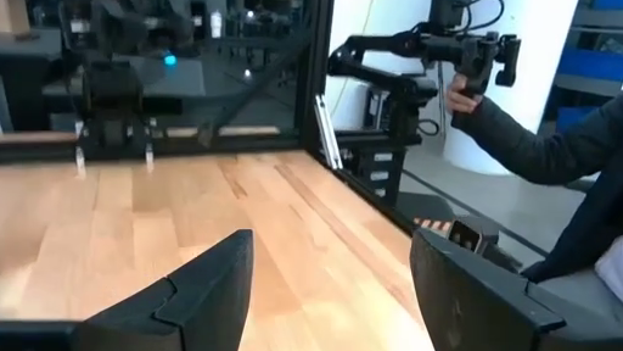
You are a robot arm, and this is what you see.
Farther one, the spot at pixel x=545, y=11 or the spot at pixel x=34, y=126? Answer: the spot at pixel x=545, y=11
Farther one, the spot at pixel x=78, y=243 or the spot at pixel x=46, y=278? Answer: the spot at pixel x=78, y=243
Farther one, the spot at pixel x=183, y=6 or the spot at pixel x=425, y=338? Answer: the spot at pixel x=183, y=6
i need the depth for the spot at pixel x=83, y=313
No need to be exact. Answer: roughly 330 mm
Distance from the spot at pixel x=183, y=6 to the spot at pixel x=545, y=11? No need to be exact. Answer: roughly 3095 mm
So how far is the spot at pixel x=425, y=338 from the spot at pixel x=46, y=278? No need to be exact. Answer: roughly 357 mm
